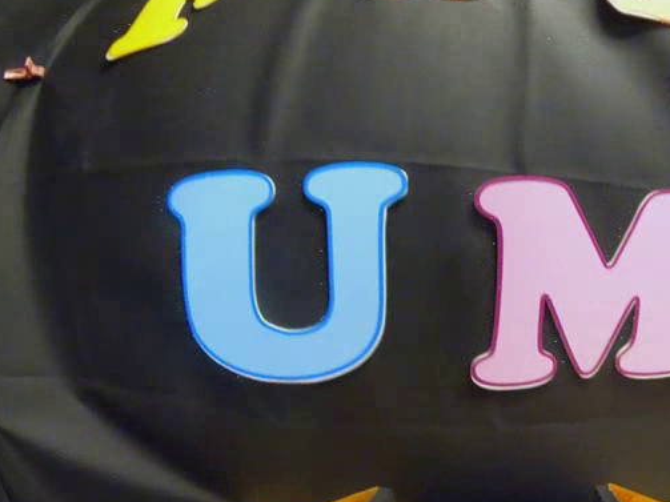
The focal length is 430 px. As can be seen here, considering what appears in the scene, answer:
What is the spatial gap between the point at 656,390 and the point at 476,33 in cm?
67.6

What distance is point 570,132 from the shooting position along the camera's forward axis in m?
0.498

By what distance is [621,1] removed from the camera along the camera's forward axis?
1.624 feet

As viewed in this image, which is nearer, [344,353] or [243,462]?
[344,353]

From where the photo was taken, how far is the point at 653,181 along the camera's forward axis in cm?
45.9

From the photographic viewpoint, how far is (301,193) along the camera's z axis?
567mm

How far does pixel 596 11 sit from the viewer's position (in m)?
0.517

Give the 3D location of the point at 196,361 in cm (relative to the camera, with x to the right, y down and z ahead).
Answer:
(-21.4, 17.1, 59.3)

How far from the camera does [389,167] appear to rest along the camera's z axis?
1.784 ft

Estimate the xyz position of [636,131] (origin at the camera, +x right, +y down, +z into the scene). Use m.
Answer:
(0.404, -0.213, 0.474)

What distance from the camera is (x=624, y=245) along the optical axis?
0.460 meters

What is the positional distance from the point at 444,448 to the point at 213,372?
14.02 inches

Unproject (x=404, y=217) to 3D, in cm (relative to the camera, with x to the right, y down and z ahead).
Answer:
(8.6, -4.8, 53.7)

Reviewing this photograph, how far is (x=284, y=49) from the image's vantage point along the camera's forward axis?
2.007 ft

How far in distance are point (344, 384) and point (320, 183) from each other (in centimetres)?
30.2

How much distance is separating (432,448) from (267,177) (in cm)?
48.5

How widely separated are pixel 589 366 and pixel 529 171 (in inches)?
12.31

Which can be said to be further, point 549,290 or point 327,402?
point 327,402

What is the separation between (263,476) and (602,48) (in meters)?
0.956

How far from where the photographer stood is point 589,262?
0.472 metres
